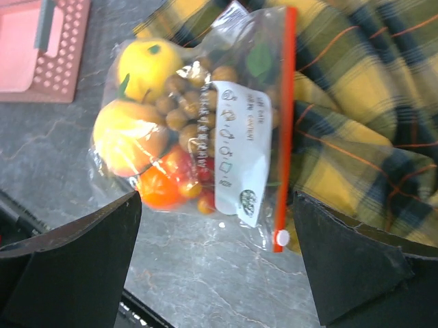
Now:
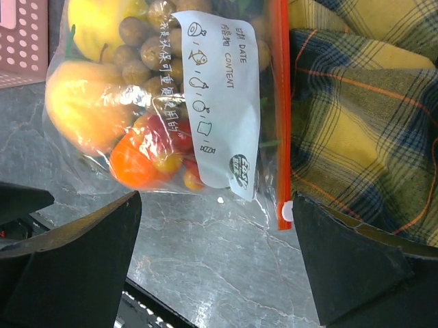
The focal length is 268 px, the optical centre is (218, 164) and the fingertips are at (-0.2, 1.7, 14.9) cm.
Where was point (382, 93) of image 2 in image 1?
[356, 159]
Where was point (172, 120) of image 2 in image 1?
[202, 158]
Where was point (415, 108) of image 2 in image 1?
[377, 171]
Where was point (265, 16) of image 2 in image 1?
[277, 89]
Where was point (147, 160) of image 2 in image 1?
[173, 185]
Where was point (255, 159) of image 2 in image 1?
[261, 195]
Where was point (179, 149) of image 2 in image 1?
[201, 181]
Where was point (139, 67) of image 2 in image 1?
[181, 116]
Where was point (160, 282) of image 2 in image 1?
[157, 294]
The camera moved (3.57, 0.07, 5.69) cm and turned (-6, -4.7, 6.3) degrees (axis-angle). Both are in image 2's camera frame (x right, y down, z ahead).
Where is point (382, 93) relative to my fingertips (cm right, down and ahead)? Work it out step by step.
Same point in image 1: (356, 159)
Lens distortion: small
Without the rotation = (356, 159) rotated by (6, 4.7, -6.3) degrees = (384, 113)
Shift in y = 113 − 93 = 20 px
Pixels from centre = 113 − 164 = -51 px
Depth = (focal length × move down − pixels from centre × move ahead) / shift = (268 × 0.07 − (-51) × 5.69) / 20 = (18.76 − (-290.19)) / 20 = 308.95 / 20 = 15.4 cm
Right of the camera = (x − centre x) × depth / focal length = (382 − 218) × 15.4 / 268 = 9.4 cm
Down from the camera = (y − centre y) × depth / focal length = (93 − 164) × 15.4 / 268 = -4.1 cm
From the fingertips = (right, down, depth) − fingertips = (9.4, -4.1, 15.4) − (-0.2, 1.7, 14.9) = (9.6, -5.8, 0.5) cm
Between the fingers? no
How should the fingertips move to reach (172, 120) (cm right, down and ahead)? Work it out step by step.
Same point in image 1: (202, 158)
Lens distortion: small
Without the rotation = (202, 158) rotated by (6, 4.7, -6.3) degrees = (222, 130)
Shift in x = 222 − 172 = 50 px
Pixels from centre = 222 − 218 = 4 px
Depth = (focal length × move right − pixels from centre × move ahead) / shift = (268 × 3.57 − 4 × 5.69) / 50 = (956.76 − 22.76) / 50 = 934 / 50 = 18.7 cm
Right of the camera = (x − centre x) × depth / focal length = (172 − 218) × 18.7 / 268 = -3.2 cm
Down from the camera = (y − centre y) × depth / focal length = (120 − 164) × 18.7 / 268 = -3.1 cm
From the fingertips = (right, down, depth) − fingertips = (-3.2, -3.1, 18.7) − (-0.2, 1.7, 14.9) = (-3.0, -4.8, 3.8) cm
Between the fingers? no
